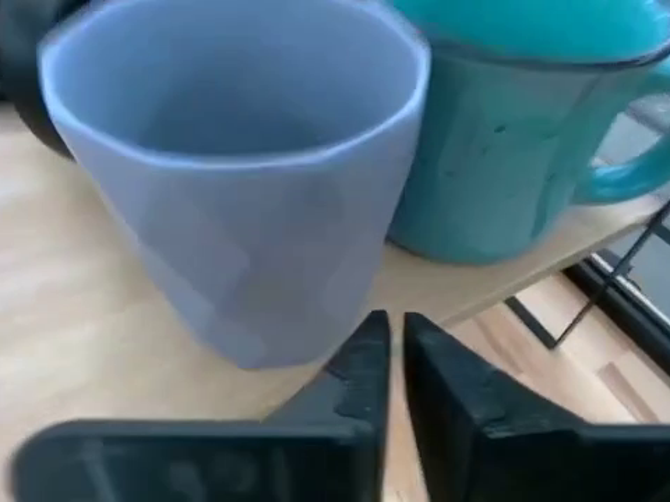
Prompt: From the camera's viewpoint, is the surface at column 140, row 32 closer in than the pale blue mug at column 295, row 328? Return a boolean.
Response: True

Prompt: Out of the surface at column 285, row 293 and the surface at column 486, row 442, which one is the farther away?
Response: The surface at column 285, row 293.

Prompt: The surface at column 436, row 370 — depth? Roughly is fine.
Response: Around 7 centimeters.

